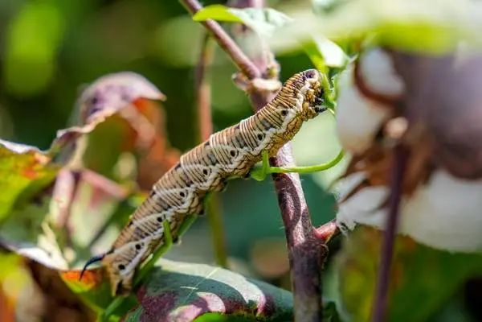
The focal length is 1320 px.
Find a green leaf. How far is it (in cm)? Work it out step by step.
Position in the image: (246, 17)
Opposite edges: (194, 14), (291, 22)
Size in pixels = sqrt((291 - 194)^2 + (22 - 14)^2) = 97 px
Actual size: about 2.6 cm
Distance = focal length * actual size / size in pixels = 1320 * 2.6 / 97 = 35.4 cm
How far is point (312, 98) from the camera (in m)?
0.412
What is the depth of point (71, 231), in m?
0.522
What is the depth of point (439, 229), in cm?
32.9
